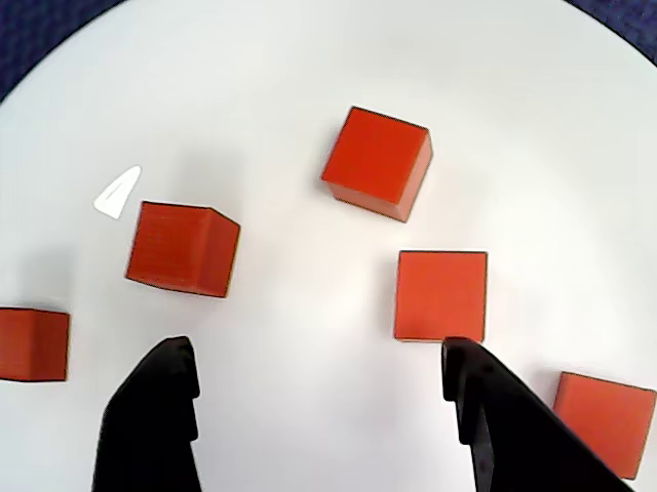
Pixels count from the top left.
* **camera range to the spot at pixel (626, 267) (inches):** 5.4
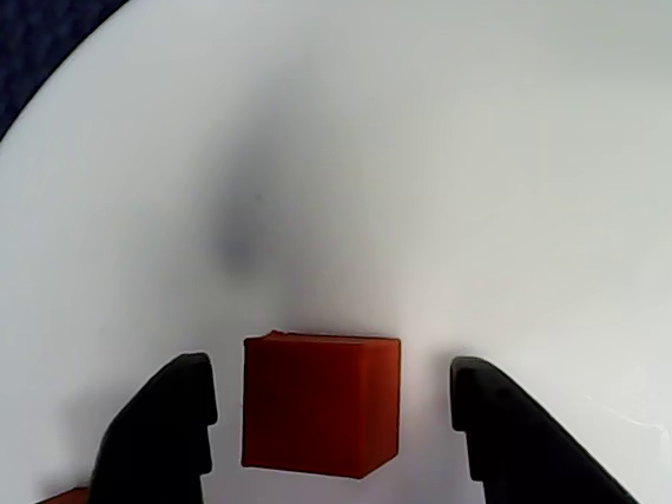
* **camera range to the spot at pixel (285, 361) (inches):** 3.6
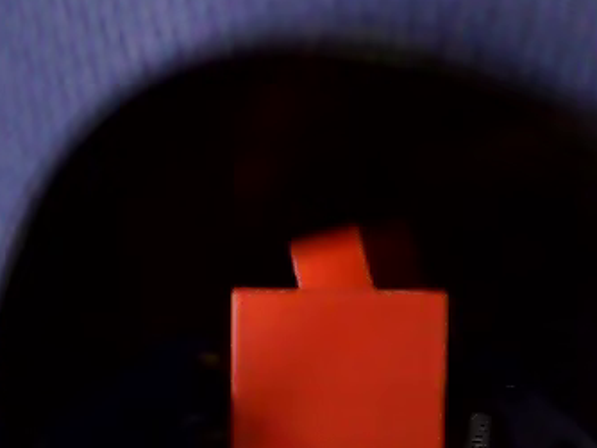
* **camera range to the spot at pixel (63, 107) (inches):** 10.1
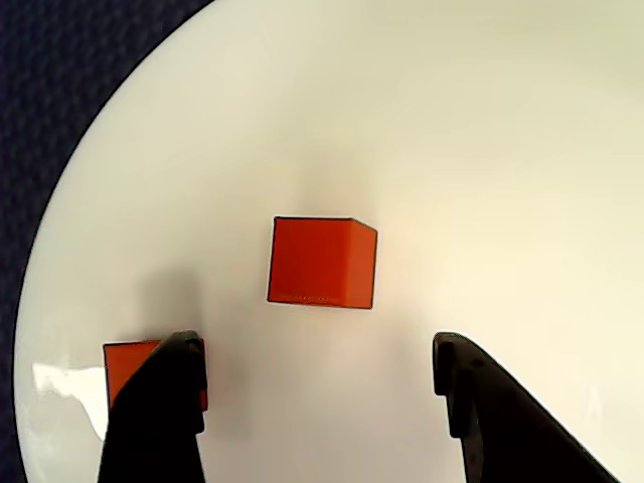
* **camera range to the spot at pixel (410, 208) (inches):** 5.5
